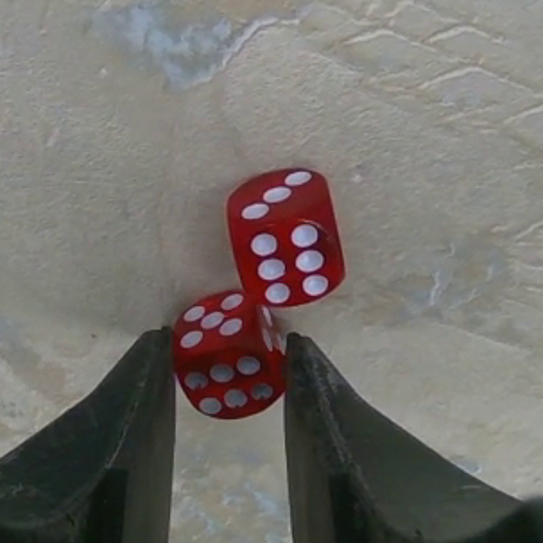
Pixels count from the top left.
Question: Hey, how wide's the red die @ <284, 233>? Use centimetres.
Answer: 1.7

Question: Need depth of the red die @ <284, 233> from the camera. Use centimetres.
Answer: 12.3

